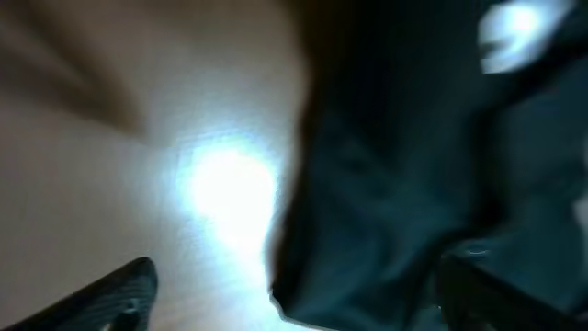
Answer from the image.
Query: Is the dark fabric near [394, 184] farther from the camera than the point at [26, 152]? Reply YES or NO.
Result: YES
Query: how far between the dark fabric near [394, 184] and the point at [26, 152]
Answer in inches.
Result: Approx. 6.5 inches
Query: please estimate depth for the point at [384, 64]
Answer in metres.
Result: Approx. 0.135 metres
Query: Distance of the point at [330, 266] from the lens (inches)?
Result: Approx. 6.8 inches
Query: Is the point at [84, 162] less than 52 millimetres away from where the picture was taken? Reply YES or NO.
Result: NO
